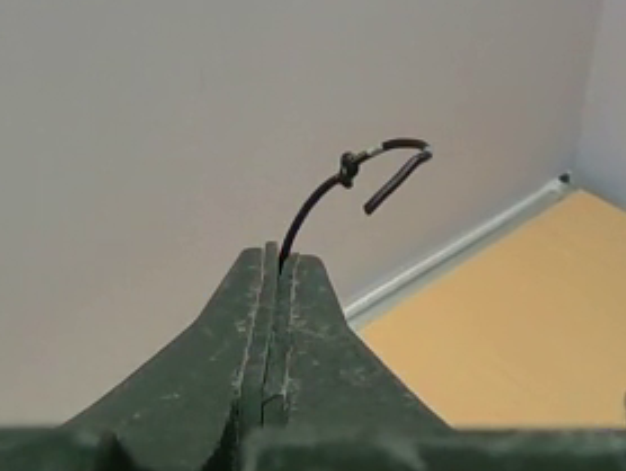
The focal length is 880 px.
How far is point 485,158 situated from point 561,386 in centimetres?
27.3

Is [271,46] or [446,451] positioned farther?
[271,46]

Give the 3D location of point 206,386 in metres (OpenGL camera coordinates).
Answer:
(-0.011, -0.015, -0.089)

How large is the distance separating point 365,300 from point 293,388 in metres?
0.874

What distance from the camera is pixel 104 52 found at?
59.6 centimetres

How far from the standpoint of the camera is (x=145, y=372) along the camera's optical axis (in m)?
0.092

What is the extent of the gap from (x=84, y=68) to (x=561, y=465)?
0.596 meters

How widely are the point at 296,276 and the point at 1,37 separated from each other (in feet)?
1.550

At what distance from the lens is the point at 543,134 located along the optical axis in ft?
3.472

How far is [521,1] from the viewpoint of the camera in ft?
2.905

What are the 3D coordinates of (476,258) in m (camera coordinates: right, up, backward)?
(0.186, -0.025, -1.012)

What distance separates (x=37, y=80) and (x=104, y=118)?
0.063m

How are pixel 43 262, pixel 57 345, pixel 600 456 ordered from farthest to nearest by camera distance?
pixel 57 345 → pixel 43 262 → pixel 600 456

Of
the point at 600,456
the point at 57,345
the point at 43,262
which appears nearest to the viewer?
the point at 600,456

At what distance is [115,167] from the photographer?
0.656 metres

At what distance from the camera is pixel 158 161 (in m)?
0.679

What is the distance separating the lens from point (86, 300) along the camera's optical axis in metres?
0.706

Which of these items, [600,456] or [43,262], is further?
[43,262]

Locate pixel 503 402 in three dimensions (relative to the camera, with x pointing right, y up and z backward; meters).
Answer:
(0.181, -0.157, -0.849)

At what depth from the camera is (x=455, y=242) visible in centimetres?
102.9

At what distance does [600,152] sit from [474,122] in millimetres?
244

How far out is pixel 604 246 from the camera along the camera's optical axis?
1.021 meters

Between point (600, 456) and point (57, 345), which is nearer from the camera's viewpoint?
point (600, 456)
